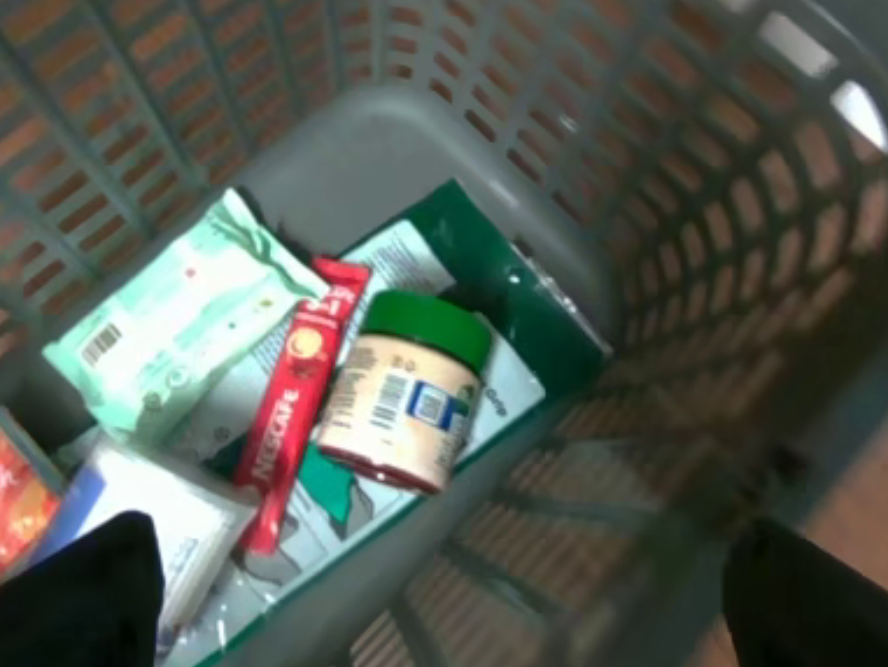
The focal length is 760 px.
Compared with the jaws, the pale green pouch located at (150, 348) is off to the left.
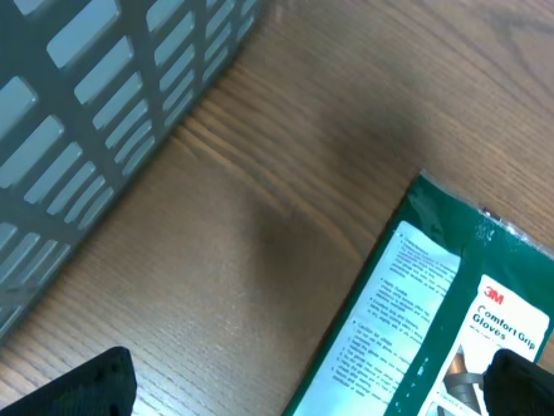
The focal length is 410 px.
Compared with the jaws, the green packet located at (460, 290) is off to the right.
